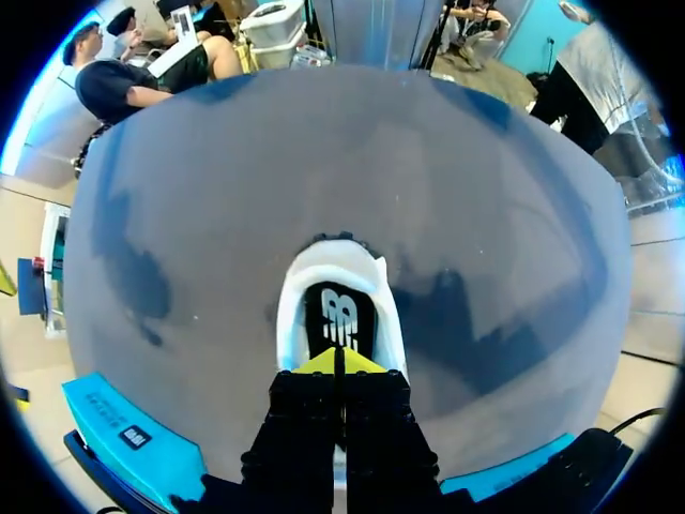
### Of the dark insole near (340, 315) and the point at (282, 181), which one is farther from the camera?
point at (282, 181)

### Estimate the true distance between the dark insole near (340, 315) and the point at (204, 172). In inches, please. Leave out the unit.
10.2

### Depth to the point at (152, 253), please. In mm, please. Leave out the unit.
250

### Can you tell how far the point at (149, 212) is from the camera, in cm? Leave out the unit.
25.5

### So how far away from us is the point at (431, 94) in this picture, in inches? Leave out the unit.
9.7

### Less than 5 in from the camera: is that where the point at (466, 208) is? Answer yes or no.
No

